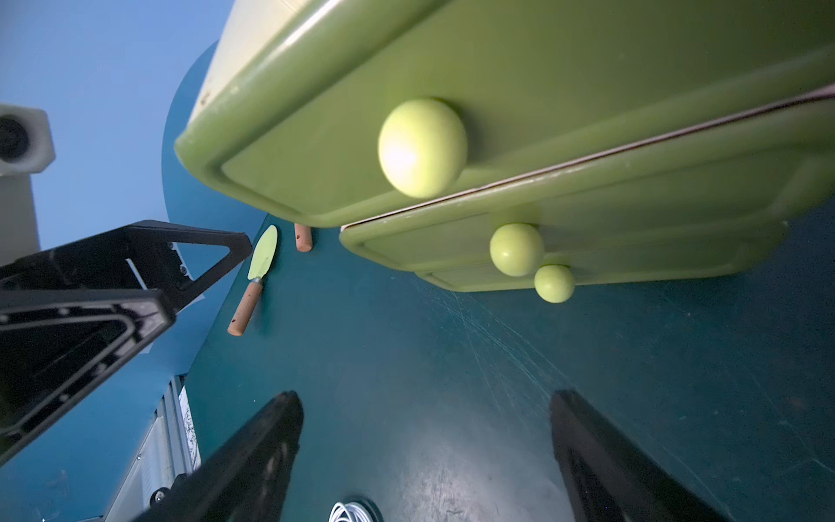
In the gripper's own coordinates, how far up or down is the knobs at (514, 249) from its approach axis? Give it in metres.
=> up: 0.032 m
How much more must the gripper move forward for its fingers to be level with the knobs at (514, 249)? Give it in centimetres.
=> 4.7 cm
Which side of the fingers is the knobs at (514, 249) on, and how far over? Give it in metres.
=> right: 0.040 m
